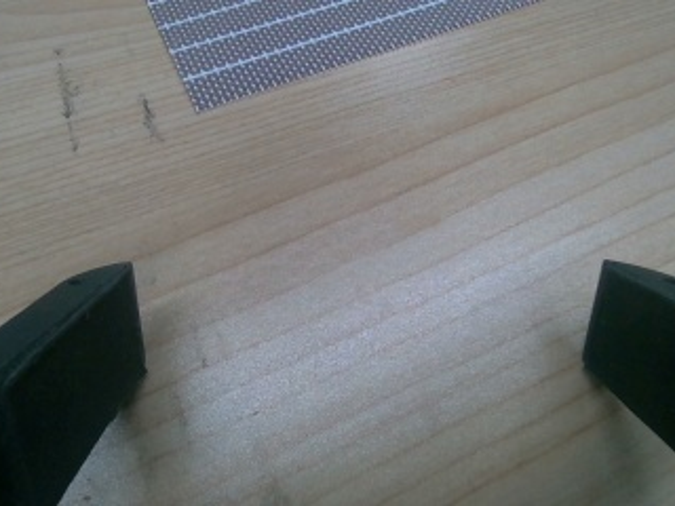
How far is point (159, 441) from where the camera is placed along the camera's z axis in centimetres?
9.2

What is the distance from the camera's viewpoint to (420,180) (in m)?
0.120

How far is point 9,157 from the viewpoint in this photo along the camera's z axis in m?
0.119

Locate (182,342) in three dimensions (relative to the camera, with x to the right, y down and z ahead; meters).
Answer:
(-0.035, 0.020, 0.100)

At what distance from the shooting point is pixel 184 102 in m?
0.129

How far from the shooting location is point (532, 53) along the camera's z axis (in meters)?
0.141

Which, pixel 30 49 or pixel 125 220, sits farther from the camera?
pixel 30 49

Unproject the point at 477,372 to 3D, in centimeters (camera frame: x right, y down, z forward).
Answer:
(3.0, 2.6, 10.0)

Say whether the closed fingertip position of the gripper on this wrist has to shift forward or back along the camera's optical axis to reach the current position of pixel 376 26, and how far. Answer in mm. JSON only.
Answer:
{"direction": "forward", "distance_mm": 30}

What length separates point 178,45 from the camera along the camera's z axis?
0.138 meters

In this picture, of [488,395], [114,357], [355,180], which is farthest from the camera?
[355,180]

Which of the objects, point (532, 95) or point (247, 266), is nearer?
point (247, 266)

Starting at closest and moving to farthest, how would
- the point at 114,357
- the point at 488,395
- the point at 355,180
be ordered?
the point at 114,357 → the point at 488,395 → the point at 355,180

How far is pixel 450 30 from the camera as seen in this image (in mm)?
144

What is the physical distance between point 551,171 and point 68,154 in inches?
5.07

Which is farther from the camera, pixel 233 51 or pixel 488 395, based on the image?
pixel 233 51

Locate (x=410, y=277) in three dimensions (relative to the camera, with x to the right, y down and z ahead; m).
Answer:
(0.017, 0.006, 0.108)

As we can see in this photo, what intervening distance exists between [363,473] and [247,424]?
0.025 metres

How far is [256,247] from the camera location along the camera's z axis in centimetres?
11.0

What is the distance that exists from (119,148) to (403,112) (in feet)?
0.260

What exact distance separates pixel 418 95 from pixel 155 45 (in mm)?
82

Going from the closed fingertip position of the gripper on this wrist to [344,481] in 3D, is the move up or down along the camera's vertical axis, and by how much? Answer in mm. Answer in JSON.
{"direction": "down", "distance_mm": 37}

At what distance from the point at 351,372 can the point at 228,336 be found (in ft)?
0.093

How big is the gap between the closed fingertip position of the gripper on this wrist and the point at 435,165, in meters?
0.038

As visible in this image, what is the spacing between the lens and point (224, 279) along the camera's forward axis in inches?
4.21

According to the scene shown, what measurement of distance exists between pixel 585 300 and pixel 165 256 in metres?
0.099

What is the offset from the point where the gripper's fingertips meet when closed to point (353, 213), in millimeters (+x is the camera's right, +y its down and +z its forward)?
(0, -17, 1)
